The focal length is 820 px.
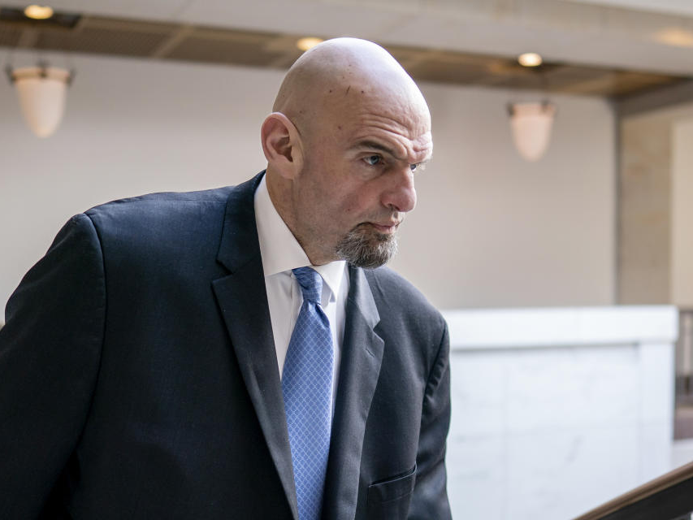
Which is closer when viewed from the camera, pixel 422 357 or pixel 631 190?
pixel 422 357

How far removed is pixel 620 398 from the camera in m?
6.03

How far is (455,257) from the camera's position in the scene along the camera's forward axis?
10295mm

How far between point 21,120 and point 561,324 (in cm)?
580

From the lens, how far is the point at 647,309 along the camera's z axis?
619 cm

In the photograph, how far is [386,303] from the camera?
1618 millimetres

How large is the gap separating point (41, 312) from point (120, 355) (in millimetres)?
137

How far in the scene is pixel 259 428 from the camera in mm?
1333

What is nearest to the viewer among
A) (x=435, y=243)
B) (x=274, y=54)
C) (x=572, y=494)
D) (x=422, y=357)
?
(x=422, y=357)

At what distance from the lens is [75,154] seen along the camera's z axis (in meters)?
8.66

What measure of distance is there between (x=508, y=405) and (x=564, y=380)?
1.55 ft

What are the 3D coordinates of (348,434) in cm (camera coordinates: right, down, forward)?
(0, 30, 144)

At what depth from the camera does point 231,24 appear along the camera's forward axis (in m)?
6.43

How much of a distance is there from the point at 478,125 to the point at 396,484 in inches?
367

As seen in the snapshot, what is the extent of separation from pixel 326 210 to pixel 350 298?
0.23m

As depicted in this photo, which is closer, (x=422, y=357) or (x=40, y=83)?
(x=422, y=357)

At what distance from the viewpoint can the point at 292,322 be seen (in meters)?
1.48

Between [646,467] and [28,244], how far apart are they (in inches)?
245

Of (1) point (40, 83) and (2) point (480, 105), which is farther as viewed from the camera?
(2) point (480, 105)

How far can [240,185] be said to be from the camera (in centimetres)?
153

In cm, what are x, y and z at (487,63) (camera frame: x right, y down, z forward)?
(155, -216, 909)

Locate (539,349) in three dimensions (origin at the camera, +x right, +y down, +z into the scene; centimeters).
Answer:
(136, 63, 581)

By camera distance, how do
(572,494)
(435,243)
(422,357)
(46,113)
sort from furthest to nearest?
(435,243) → (46,113) → (572,494) → (422,357)
